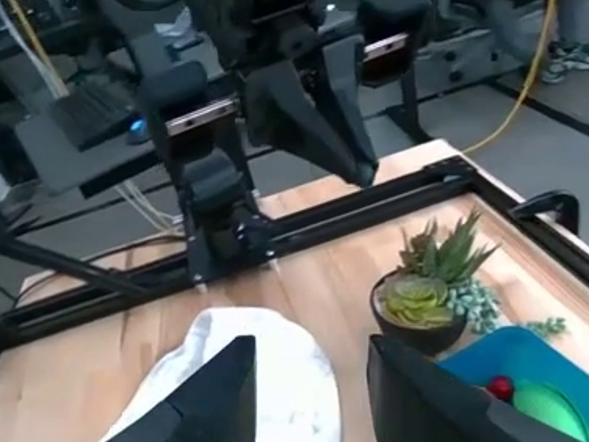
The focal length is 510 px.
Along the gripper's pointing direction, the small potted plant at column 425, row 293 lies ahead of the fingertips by 360mm.
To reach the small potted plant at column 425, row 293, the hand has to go right.
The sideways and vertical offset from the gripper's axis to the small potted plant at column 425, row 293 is 139mm to the right and 141mm down.
